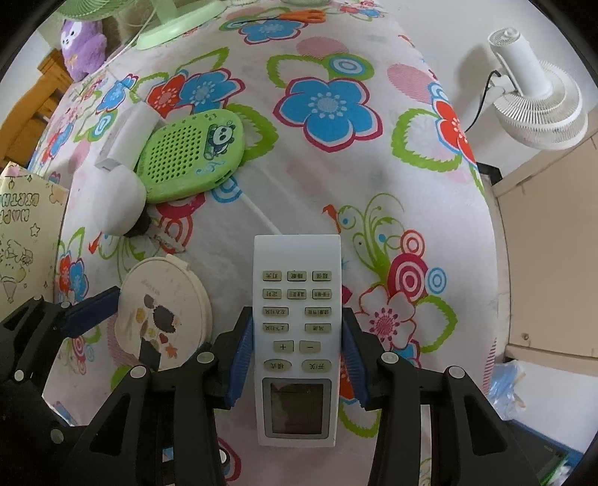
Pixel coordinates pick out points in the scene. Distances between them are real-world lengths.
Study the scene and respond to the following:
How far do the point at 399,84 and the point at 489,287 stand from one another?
0.612 feet

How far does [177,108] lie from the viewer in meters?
0.16

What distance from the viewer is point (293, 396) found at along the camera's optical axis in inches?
4.00

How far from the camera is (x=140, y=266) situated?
0.12 m

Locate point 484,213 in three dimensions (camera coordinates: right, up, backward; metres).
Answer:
(0.143, 0.033, -0.130)

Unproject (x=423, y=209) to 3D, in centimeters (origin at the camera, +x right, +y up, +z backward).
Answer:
(8.2, 3.0, -13.2)

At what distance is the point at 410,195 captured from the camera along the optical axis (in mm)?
134

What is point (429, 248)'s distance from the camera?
0.421ft

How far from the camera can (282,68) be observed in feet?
0.52

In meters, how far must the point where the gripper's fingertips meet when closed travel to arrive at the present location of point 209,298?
0.06

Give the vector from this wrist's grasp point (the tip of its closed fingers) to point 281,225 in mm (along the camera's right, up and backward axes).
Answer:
(-10, 54, -5)

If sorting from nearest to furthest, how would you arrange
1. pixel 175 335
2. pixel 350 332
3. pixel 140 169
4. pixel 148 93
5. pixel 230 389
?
1. pixel 230 389
2. pixel 350 332
3. pixel 175 335
4. pixel 140 169
5. pixel 148 93

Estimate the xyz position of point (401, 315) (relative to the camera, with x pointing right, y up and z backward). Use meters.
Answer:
(0.062, -0.035, -0.123)

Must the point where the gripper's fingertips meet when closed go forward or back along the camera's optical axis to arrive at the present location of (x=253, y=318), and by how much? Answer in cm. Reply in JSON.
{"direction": "back", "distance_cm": 2.0}

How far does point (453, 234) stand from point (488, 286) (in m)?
0.05

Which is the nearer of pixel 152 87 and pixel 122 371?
pixel 122 371

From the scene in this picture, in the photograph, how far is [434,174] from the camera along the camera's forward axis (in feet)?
0.45

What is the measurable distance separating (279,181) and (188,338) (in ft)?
0.36

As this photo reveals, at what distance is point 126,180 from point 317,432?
0.633 ft

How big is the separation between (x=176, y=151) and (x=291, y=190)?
0.300ft

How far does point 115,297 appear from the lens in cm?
11.9

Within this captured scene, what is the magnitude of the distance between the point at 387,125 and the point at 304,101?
0.07 meters

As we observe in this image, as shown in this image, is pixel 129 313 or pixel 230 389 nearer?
pixel 230 389

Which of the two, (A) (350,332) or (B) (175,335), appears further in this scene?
(B) (175,335)

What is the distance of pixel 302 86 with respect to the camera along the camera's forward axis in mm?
152

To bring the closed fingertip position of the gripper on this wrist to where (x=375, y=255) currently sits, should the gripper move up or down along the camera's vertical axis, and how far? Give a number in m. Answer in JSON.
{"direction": "up", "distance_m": 0.037}

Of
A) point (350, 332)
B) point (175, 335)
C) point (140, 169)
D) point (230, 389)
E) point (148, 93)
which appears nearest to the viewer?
point (230, 389)
